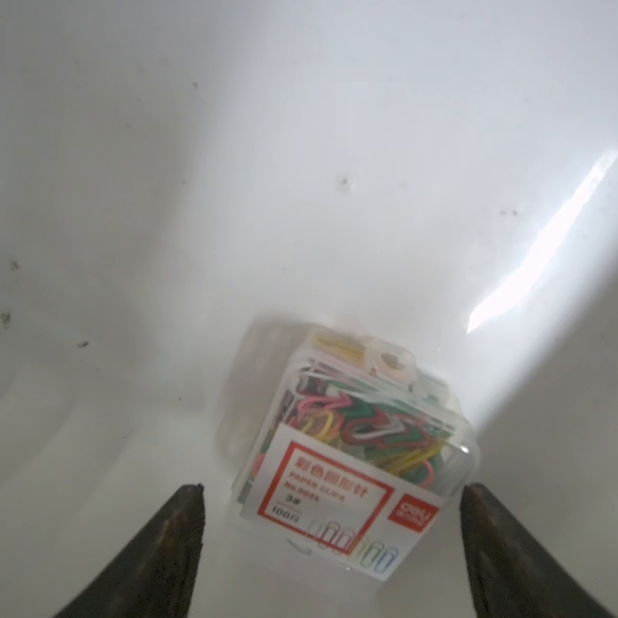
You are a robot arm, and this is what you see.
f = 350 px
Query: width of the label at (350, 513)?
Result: about 1.9 in
